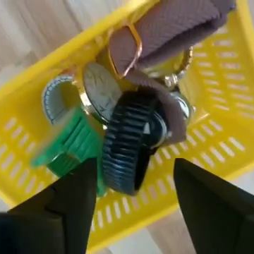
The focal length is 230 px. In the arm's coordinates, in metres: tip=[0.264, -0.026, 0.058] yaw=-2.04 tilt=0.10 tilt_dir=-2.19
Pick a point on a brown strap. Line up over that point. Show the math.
Brown strap: pixel (171, 28)
Going straight down, the gripper lands at: (130, 149)
Error right in the picture ≈ 0.012 m
Error up in the picture ≈ 0.061 m
Picture right, in the arm's axes = (cos(yaw), sin(yaw)) = (cos(-2.04), sin(-2.04)) = (-0.452, -0.892)
Picture up, in the arm's axes = (-sin(yaw), cos(yaw)) = (0.892, -0.452)
Move = error right × picture right + error up × picture up = 0.012 × (-0.452, -0.892) + 0.061 × (0.892, -0.452) = (0.049, -0.038) m
Goal = tip + move = (0.264, -0.026) + (0.049, -0.038) = (0.313, -0.064) m
Distance to move = √(0.049² + (-0.038)²) = 0.062 m
Lined up before the move (within 0.02 m)? 0.062 ≥ 0.02, so no
